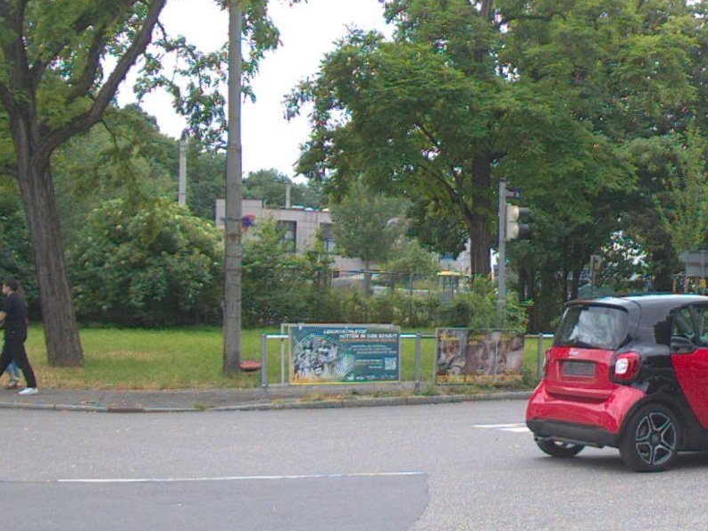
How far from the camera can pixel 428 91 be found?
1119 inches

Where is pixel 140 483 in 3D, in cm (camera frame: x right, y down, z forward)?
(-168, 165, 1182)

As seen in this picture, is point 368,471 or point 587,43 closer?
point 368,471

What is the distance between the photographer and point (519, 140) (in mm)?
31406

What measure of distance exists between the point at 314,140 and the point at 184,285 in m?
15.2

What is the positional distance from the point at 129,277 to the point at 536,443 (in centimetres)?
3138

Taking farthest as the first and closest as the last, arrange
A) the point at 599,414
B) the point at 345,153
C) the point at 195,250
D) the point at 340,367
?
1. the point at 195,250
2. the point at 345,153
3. the point at 340,367
4. the point at 599,414

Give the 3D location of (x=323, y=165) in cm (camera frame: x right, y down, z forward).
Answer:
(-64, -206, 3162)

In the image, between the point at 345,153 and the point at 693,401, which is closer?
the point at 693,401

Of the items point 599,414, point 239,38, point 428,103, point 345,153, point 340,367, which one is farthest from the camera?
point 345,153

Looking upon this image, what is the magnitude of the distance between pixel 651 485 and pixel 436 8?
798 inches

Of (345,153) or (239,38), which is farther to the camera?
(345,153)

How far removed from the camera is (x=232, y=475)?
40.3 ft

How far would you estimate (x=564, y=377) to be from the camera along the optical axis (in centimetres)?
1258

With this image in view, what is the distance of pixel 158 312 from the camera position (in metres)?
44.3

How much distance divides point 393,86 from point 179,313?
2167 centimetres

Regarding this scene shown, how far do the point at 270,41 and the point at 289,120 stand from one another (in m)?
2.94

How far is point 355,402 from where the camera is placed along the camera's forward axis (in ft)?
75.3

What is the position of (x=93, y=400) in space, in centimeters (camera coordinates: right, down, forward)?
(-392, 195, 2266)

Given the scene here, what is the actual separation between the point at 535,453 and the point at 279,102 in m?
16.8

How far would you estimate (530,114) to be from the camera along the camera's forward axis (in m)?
29.1

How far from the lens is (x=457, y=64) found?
97.1 feet

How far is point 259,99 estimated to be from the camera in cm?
2661
